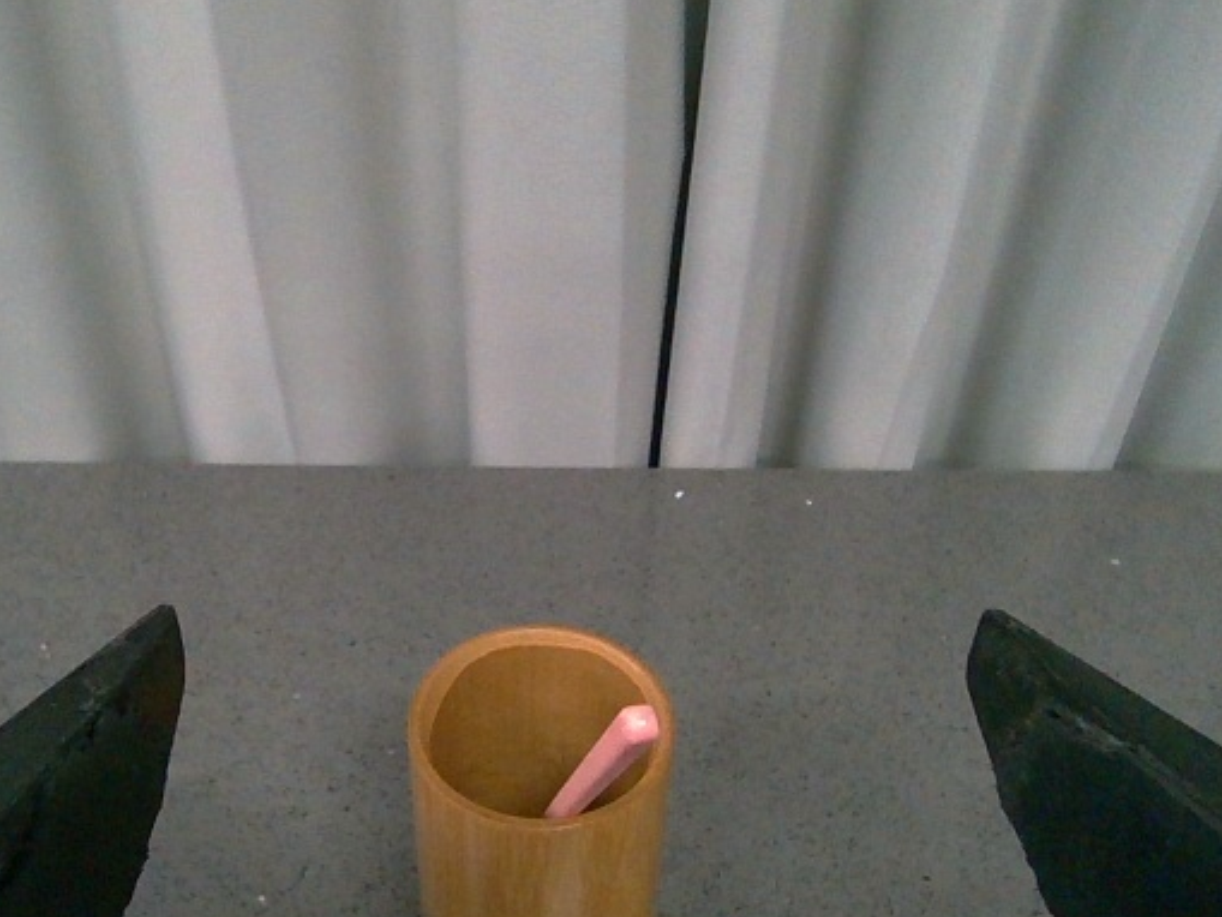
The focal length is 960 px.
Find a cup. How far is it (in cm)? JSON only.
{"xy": [529, 898], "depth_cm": 26.5}
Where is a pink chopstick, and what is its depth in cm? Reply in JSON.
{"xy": [630, 733], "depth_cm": 19.4}
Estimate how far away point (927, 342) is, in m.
0.590
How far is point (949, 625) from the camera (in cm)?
51.1
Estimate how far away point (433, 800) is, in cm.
26.8
